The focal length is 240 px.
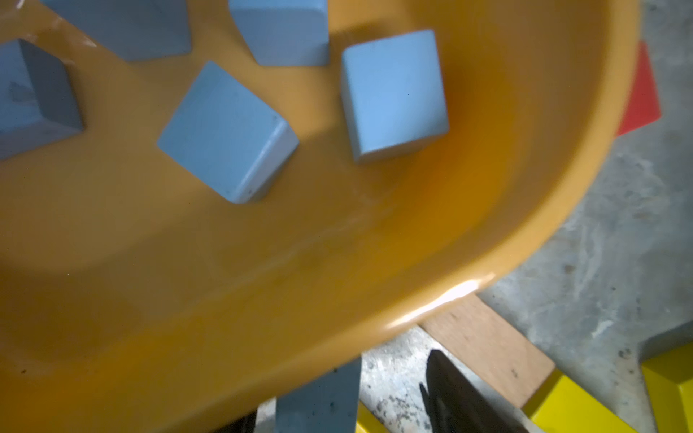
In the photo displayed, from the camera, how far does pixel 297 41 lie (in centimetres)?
8.7

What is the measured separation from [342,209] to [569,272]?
0.113 metres

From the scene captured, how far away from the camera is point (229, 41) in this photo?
0.335 feet

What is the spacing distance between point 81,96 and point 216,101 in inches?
3.06

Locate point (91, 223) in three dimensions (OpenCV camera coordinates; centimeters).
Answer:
(-11.1, 0.1, 10.7)

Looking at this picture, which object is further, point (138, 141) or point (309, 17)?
point (138, 141)

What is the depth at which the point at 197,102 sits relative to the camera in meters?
0.075

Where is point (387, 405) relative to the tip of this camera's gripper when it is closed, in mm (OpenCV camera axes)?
(22, 35, 24)

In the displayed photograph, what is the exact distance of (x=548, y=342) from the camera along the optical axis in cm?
11.9

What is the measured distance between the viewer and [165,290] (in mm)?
110

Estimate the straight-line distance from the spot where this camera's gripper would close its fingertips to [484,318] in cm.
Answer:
6.1

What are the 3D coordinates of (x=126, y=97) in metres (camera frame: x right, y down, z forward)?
(-0.092, -0.049, 0.103)

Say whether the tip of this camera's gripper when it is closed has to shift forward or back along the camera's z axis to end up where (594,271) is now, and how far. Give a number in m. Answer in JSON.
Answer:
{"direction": "forward", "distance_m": 0.021}

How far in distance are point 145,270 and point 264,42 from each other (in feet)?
0.339

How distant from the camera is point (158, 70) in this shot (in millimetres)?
103

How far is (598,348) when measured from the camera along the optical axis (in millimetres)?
119

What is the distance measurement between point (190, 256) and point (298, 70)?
3.53 inches

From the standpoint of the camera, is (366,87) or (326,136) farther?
(326,136)

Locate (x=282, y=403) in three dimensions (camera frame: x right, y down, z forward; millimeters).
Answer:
(-21, 61, 87)

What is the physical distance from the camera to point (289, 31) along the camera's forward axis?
0.269ft

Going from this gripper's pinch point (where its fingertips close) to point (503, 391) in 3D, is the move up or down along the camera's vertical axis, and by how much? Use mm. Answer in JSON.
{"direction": "down", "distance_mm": 19}

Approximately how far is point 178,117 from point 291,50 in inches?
1.83

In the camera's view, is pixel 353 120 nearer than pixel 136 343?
Yes

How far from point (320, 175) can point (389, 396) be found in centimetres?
10.5

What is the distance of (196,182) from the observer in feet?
0.350
